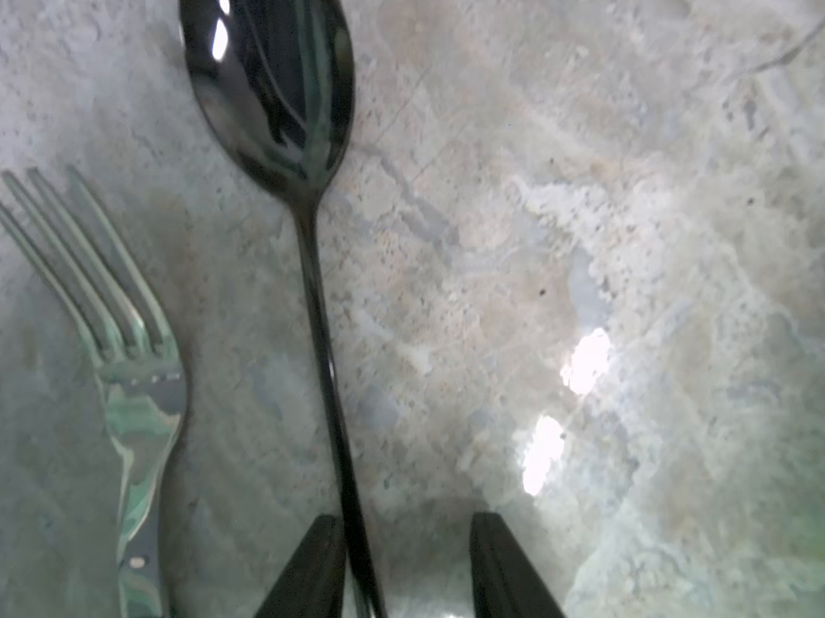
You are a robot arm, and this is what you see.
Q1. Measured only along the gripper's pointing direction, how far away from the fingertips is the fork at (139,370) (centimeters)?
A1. Approximately 2.2 centimeters.

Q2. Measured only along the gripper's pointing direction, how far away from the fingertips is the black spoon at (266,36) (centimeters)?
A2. Approximately 4.7 centimeters.

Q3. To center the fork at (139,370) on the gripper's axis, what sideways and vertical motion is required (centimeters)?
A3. It's 7.3 centimeters left and 3.0 centimeters up.

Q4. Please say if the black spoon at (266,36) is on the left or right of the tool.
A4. I'm going with left.

